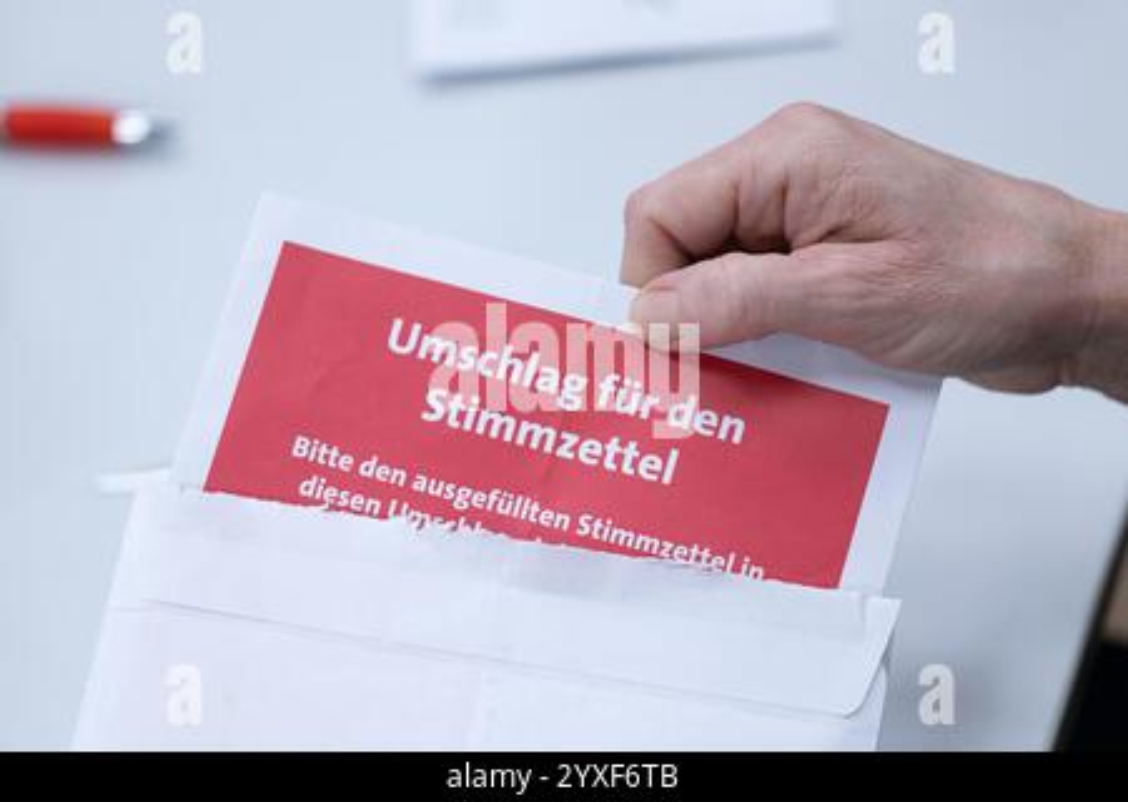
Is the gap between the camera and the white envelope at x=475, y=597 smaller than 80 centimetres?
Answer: Yes.
